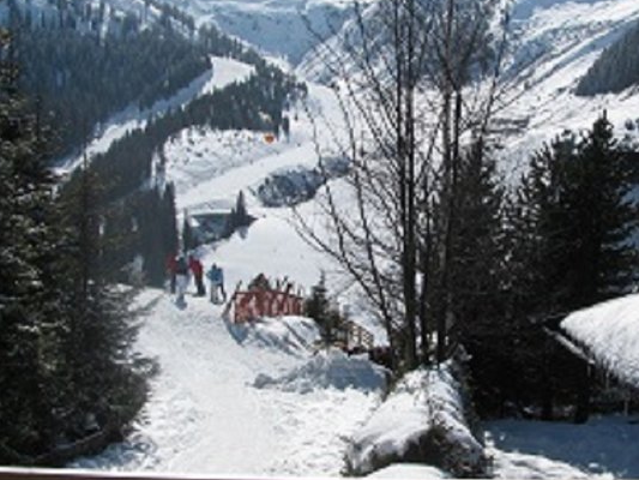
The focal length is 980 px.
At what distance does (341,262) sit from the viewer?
1509 centimetres

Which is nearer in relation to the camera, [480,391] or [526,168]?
[480,391]

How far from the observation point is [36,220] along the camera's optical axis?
19116mm

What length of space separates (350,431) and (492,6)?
7.79 meters

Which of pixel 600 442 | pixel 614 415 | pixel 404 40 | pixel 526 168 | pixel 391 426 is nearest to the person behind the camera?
pixel 391 426

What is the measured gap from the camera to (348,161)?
15.0 meters

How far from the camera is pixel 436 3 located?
44.9ft

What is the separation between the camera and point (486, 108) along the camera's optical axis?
14.0 metres

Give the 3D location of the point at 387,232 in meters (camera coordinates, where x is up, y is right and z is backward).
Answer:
(0.13, 1.13, -16.04)

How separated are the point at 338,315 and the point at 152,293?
754 centimetres

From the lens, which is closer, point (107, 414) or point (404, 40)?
point (404, 40)

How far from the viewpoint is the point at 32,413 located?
60.4ft

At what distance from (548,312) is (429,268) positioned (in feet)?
27.5

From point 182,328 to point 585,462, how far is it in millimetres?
19652

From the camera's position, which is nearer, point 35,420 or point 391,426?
point 391,426

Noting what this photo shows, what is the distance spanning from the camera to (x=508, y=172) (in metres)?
23.7

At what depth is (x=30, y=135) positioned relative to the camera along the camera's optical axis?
59.8 feet

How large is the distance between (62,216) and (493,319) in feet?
31.7

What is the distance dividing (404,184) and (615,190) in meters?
11.2

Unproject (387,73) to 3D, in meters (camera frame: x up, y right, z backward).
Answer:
(2.42, 1.00, -14.17)

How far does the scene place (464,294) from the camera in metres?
15.5

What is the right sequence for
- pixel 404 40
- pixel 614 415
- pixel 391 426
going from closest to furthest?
1. pixel 391 426
2. pixel 404 40
3. pixel 614 415

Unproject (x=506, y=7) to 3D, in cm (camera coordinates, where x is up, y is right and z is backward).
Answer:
(331, 266, -1370)
